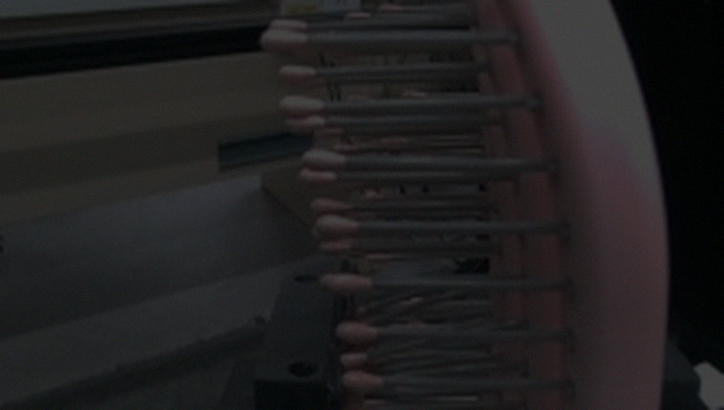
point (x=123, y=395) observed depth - 1.4 metres.
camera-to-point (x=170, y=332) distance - 1.5 metres.
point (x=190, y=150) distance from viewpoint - 1.4 metres.
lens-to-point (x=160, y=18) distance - 1.2 metres.
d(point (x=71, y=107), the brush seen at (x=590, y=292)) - 1.3 metres.
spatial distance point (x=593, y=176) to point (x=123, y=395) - 1.4 metres.
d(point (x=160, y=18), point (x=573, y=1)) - 1.3 metres.
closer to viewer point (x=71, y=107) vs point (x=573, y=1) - Point (x=573, y=1).
